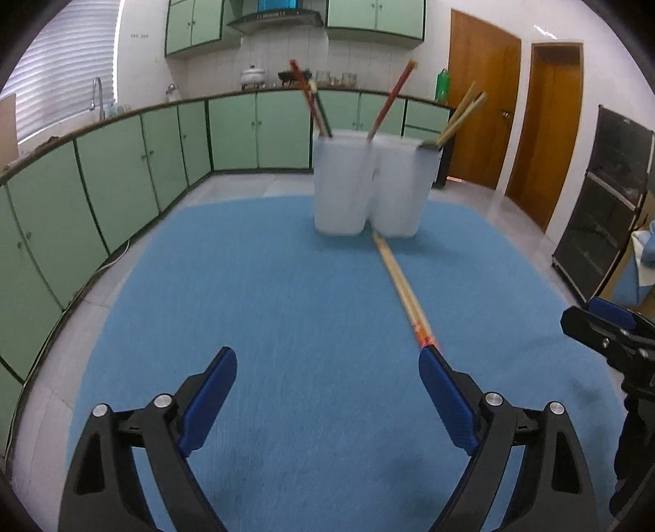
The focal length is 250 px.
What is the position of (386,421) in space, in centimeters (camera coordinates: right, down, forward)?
(3.9, 9.4, 14.3)

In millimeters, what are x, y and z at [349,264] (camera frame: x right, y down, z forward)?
(24, -15, 267)

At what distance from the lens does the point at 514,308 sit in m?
0.226

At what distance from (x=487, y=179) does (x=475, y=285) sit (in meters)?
2.885

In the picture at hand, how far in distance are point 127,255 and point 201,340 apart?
4.473 ft

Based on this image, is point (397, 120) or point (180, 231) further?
point (397, 120)

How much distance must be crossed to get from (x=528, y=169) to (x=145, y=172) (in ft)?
11.345

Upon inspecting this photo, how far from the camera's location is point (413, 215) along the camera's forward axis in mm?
296

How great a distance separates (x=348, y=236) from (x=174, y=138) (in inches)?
69.29

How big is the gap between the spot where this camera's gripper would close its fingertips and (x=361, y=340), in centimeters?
7.0

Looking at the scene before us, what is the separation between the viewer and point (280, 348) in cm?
18.4

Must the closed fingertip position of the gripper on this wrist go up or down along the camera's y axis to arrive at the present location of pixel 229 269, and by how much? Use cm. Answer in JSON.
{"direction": "up", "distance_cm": 4.4}

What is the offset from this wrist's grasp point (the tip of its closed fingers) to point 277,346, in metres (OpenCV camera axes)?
(-0.038, 0.017, 0.055)

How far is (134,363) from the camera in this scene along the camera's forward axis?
15.5 centimetres

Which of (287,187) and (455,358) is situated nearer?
(455,358)

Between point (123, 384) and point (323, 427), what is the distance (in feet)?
0.528

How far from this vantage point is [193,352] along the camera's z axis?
0.172 metres

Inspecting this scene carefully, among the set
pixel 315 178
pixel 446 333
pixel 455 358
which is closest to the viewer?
pixel 455 358

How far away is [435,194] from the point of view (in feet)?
6.109

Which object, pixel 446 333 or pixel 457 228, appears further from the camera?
pixel 457 228

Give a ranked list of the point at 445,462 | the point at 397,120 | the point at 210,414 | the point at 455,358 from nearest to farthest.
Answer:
the point at 210,414 < the point at 445,462 < the point at 455,358 < the point at 397,120

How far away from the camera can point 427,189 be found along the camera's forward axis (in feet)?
0.905

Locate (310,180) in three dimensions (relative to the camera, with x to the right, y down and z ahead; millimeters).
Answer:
(-139, -777, 1893)

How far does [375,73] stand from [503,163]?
172.4 cm

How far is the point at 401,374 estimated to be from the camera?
0.171 meters

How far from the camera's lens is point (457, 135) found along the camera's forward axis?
6.694ft

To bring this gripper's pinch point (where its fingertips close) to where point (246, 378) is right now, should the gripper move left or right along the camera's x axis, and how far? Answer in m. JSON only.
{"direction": "left", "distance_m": 0.058}
